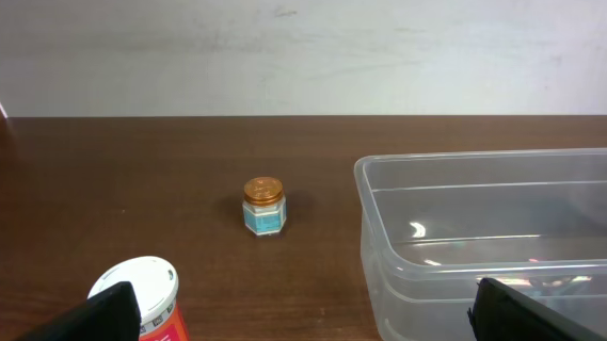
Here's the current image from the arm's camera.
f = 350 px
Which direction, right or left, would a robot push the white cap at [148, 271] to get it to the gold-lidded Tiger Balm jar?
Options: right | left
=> right
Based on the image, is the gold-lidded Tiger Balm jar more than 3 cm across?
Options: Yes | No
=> Yes
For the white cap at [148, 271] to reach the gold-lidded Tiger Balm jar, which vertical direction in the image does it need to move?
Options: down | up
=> up
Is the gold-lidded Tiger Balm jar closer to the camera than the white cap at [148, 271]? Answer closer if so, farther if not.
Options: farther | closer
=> farther
